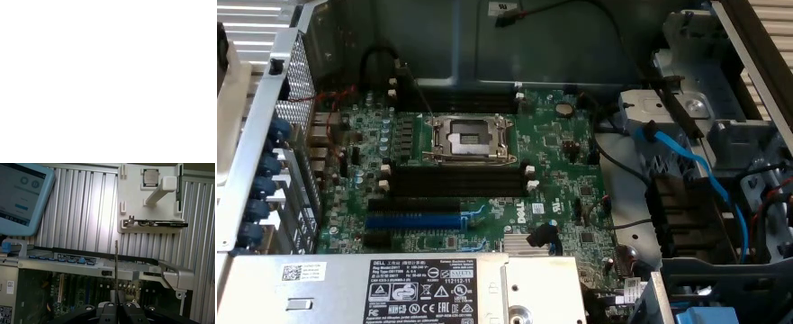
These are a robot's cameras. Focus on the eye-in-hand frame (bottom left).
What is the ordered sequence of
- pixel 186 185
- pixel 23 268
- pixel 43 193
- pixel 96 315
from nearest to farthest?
pixel 96 315
pixel 23 268
pixel 43 193
pixel 186 185

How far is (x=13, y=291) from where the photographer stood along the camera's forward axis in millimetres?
259

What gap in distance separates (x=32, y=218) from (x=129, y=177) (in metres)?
0.32

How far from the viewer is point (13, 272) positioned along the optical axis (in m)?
0.26

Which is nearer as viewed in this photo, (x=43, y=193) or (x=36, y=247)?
(x=43, y=193)

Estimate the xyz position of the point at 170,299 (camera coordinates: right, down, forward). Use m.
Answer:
(0.154, 0.132, 0.317)

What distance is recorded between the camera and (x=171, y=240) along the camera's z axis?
16.62 inches

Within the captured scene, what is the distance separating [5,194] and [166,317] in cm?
49.8

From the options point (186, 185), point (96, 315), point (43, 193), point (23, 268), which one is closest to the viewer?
point (96, 315)

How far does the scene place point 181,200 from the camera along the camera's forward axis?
38.1 cm

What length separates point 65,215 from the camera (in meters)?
0.42

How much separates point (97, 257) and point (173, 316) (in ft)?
1.07

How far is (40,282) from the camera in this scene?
1.160 ft

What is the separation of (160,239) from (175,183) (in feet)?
0.63

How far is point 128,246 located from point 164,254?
0.385 feet

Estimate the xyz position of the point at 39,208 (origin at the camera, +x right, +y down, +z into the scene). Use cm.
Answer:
(-20.2, -10.9, 38.9)

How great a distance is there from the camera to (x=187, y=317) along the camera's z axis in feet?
0.83

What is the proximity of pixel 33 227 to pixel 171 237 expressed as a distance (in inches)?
16.75

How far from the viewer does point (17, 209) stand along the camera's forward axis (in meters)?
0.39

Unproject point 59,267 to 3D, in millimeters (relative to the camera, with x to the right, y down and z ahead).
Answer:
(-92, 43, 253)

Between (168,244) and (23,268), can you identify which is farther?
(168,244)

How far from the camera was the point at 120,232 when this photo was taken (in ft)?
1.38
